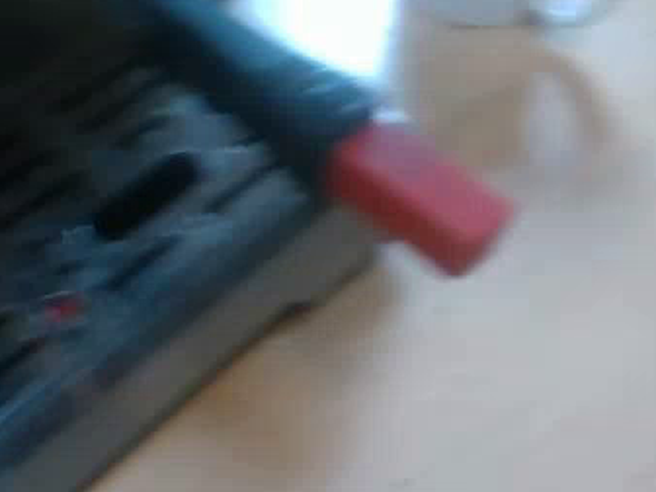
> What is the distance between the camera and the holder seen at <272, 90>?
12.5 inches.
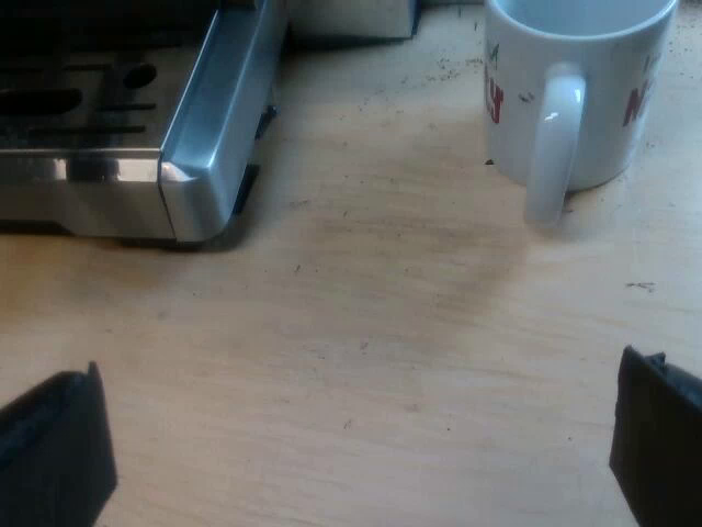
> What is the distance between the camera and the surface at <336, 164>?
15.0 inches.
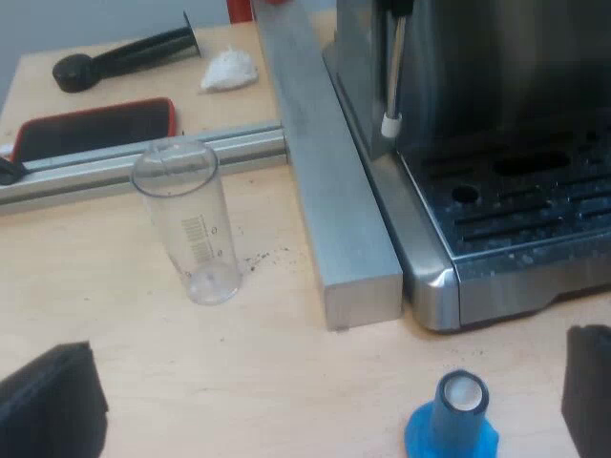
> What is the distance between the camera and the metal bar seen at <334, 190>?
16.3 inches.
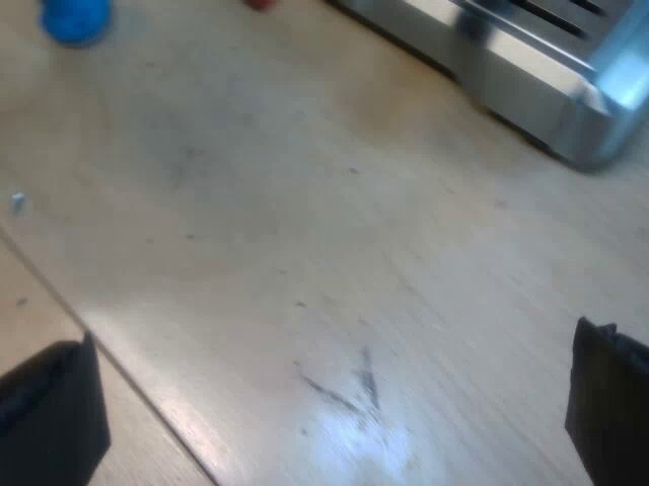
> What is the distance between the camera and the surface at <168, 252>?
14.6 inches.
